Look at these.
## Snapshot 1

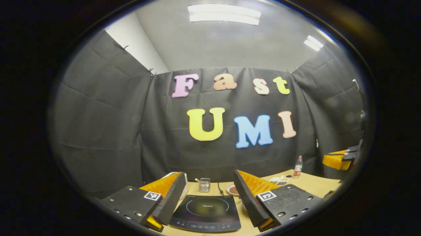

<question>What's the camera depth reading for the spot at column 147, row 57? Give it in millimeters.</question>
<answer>1443</answer>
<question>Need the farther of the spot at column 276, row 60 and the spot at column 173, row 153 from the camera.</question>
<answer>spot at column 276, row 60</answer>
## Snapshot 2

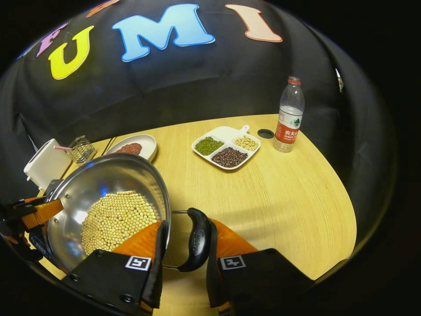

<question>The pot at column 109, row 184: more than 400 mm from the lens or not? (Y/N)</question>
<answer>N</answer>
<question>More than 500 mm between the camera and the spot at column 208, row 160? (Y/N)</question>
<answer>N</answer>
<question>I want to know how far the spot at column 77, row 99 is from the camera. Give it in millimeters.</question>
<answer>375</answer>
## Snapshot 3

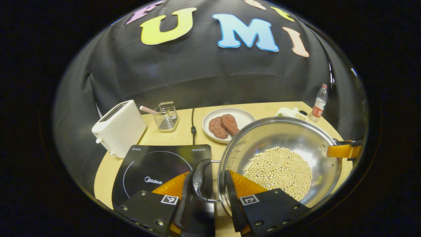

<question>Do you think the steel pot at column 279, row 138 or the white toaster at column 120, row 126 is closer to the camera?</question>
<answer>steel pot</answer>
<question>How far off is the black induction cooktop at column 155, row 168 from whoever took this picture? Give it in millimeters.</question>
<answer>226</answer>
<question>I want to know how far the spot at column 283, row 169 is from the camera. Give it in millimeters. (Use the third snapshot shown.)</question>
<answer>167</answer>
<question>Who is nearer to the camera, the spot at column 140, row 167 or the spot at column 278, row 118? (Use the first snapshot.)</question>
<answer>spot at column 140, row 167</answer>
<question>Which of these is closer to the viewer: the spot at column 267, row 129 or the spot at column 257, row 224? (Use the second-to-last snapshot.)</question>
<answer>spot at column 257, row 224</answer>
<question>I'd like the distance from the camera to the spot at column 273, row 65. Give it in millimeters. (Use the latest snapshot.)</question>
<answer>481</answer>
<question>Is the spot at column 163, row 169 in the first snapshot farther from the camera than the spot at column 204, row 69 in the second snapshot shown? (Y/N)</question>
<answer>Y</answer>
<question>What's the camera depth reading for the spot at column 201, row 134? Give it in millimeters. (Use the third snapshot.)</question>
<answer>420</answer>
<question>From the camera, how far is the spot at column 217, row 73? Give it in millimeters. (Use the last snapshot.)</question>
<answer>522</answer>
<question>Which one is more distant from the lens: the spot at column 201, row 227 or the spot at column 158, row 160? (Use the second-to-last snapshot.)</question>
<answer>spot at column 158, row 160</answer>
